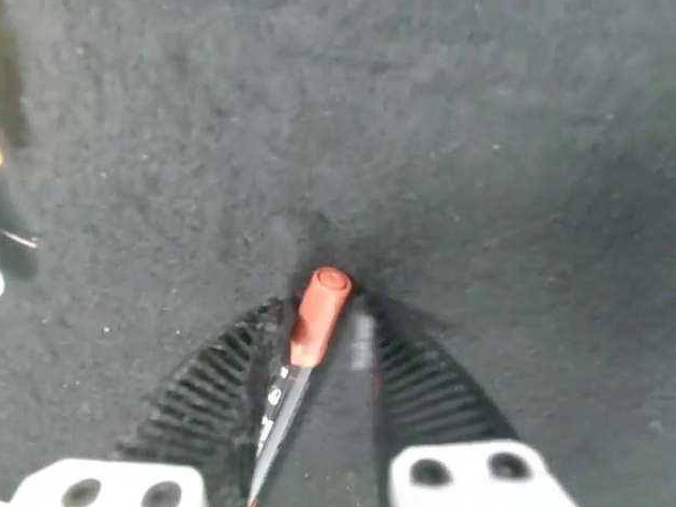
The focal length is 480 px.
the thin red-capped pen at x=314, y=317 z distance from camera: 4.5 inches
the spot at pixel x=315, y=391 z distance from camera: 5.4 inches
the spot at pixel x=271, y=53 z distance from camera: 3.5 inches
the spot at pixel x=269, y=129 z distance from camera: 3.8 inches
